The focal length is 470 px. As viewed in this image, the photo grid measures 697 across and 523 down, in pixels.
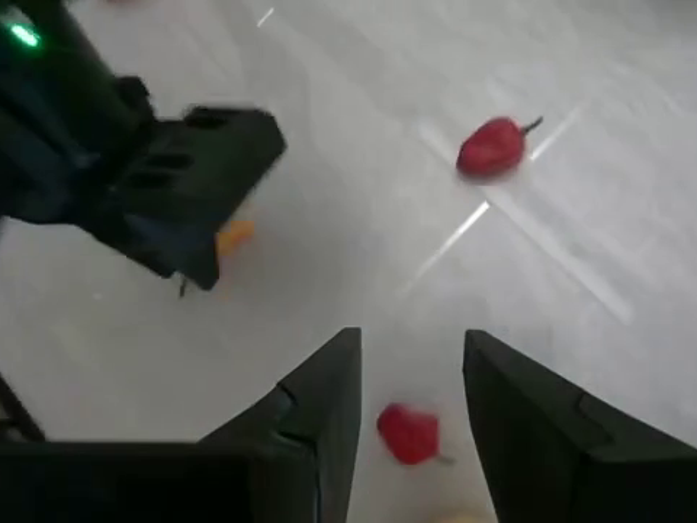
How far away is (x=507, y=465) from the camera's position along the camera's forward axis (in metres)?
0.079

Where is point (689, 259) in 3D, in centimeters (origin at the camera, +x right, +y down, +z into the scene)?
(18.5, -0.1, 24.6)

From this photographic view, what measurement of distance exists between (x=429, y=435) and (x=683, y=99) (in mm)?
235

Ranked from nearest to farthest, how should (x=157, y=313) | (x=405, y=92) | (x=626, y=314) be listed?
1. (x=626, y=314)
2. (x=405, y=92)
3. (x=157, y=313)

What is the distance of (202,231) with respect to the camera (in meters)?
0.153

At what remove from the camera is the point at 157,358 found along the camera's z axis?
0.314 meters

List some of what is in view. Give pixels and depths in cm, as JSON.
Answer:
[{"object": "dark-red berry", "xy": [408, 433], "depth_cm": 25.1}]

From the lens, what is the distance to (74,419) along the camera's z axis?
0.323 meters

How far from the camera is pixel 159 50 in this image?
1.119 feet

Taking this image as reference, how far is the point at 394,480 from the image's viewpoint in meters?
0.271

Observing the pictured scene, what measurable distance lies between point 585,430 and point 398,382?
22.1 cm

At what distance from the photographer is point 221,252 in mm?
312

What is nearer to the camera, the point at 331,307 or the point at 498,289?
the point at 498,289

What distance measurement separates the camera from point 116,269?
329 mm

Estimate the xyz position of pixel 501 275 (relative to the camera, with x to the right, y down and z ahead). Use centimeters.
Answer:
(8.9, 0.8, 26.9)

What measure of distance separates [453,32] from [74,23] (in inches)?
8.18

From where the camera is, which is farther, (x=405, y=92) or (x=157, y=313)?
(x=157, y=313)

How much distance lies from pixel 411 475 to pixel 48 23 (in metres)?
0.268
